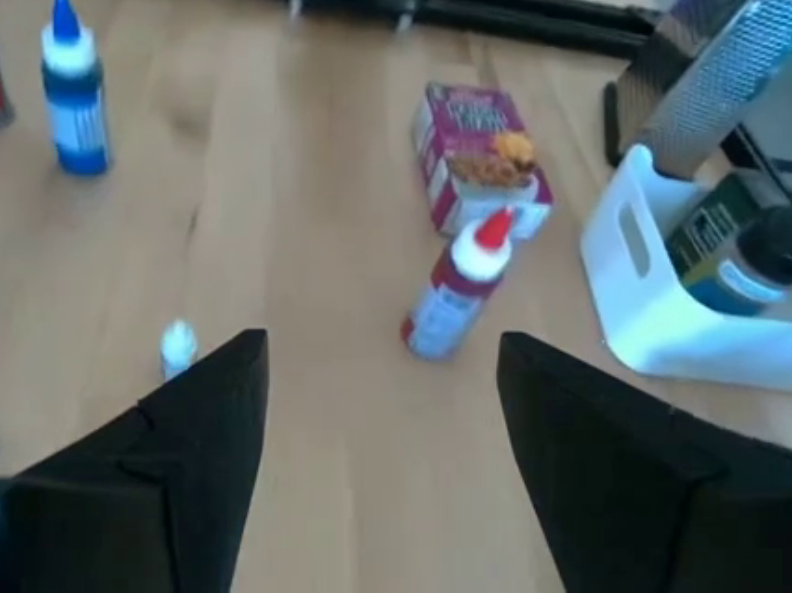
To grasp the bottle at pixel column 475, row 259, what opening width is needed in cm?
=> 3.2
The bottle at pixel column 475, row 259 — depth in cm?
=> 30.1
